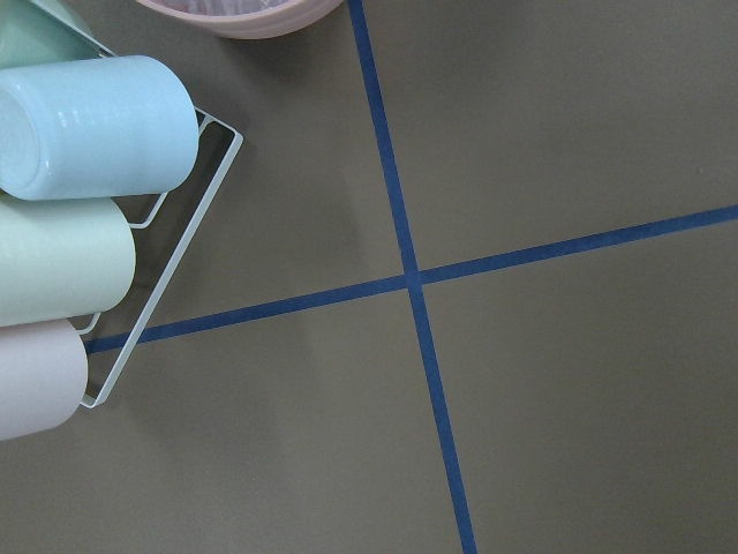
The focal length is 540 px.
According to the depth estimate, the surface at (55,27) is 0.274 m from the camera.
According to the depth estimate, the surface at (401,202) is 0.383 m from the camera.
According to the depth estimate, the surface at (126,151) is 0.272 m from the camera.
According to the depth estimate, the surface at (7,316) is 0.267 m from the camera.
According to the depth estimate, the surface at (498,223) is 0.379 m from the camera.
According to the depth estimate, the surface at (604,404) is 0.377 m from the camera.
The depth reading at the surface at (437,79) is 0.379 m.
